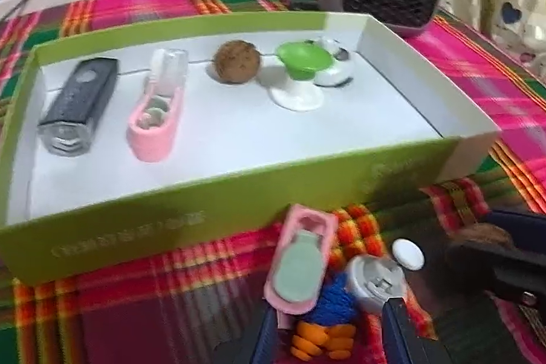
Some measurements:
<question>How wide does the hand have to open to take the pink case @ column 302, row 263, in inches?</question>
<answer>0.7</answer>
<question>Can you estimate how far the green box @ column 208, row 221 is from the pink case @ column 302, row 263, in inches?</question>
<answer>1.5</answer>
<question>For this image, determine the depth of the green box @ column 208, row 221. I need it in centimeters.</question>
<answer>13.4</answer>
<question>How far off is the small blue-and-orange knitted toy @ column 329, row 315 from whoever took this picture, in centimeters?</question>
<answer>12.3</answer>
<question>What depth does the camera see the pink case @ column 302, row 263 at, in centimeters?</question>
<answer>12.5</answer>
